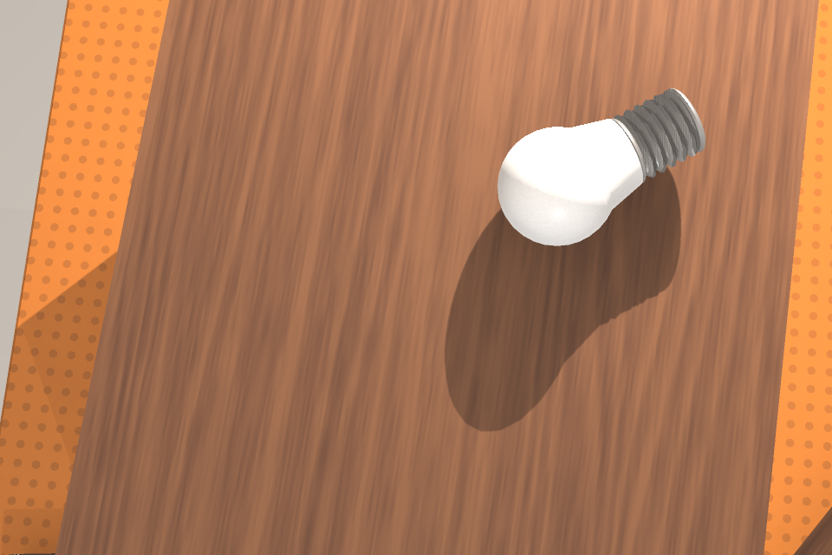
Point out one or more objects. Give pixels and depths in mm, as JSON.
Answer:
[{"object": "bulb", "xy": [593, 167], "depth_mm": 437}]

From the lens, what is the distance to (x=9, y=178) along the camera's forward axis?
151.4cm

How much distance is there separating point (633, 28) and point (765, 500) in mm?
181

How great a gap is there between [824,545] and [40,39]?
3.805ft

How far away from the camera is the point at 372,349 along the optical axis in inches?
18.28

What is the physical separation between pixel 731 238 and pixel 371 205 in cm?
13.3

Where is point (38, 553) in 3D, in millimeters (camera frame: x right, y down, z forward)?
(-220, 161, 754)

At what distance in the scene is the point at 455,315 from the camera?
46.7 cm

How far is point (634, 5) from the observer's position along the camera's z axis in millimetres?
490

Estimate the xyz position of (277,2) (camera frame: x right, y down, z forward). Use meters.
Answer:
(-0.053, -0.105, 0.491)

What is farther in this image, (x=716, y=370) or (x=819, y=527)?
(x=819, y=527)

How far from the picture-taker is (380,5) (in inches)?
19.30

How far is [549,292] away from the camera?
468mm

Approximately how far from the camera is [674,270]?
47.0 cm

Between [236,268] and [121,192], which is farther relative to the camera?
[121,192]

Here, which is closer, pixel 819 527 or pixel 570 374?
pixel 570 374

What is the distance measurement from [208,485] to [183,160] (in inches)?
4.70

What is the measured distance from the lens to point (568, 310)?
467 mm
